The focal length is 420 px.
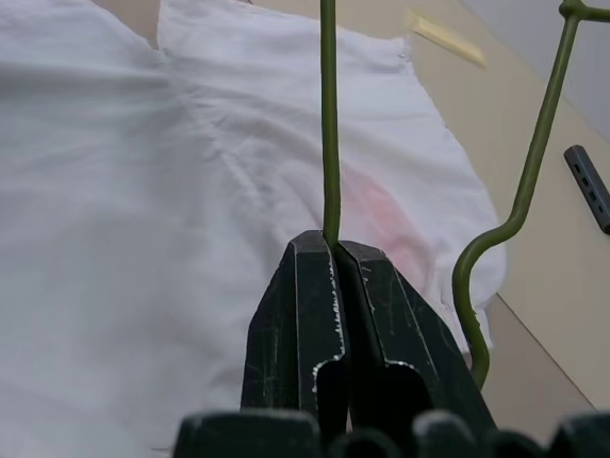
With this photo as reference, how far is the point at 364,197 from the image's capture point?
0.29 metres

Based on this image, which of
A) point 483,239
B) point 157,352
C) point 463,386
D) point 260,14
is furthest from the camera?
point 260,14

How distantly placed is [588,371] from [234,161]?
0.971 feet

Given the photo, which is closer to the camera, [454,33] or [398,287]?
[398,287]

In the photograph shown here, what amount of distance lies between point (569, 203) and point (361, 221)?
0.934 feet

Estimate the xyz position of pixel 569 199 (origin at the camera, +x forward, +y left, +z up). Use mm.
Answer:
(442, -278, 31)

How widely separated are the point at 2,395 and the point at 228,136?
18.7 cm

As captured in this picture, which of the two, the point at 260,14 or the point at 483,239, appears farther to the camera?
the point at 260,14

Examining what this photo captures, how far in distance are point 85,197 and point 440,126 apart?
0.32 meters

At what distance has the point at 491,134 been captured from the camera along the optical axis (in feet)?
1.49

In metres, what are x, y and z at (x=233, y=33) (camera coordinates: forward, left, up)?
(0.346, 0.059, 0.163)

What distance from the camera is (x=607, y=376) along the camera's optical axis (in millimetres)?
314

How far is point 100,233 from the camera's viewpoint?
0.22 m

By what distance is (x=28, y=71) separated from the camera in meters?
0.26

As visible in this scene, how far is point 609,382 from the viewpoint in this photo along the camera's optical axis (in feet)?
1.02

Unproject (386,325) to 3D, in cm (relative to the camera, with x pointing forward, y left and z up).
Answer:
(6.4, -1.2, -1.5)

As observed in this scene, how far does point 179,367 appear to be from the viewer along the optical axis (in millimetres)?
192

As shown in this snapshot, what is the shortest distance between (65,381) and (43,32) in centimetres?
23.5

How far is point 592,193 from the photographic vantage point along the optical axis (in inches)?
17.71

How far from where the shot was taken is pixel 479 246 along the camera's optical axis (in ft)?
0.37

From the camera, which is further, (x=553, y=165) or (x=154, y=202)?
(x=553, y=165)

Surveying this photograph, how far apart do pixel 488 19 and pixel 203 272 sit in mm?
603

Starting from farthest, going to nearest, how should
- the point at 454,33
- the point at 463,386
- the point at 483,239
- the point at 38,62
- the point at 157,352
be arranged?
1. the point at 454,33
2. the point at 38,62
3. the point at 157,352
4. the point at 483,239
5. the point at 463,386
